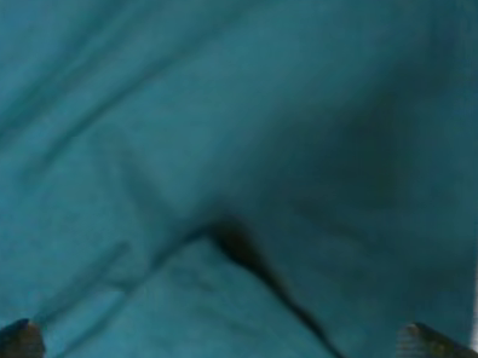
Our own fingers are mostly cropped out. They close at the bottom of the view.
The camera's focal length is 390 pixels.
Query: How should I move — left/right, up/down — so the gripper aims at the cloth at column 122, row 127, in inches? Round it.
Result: 2 inches left, 1 inch up.
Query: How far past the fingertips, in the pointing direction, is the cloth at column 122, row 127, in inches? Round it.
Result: About 5 inches.
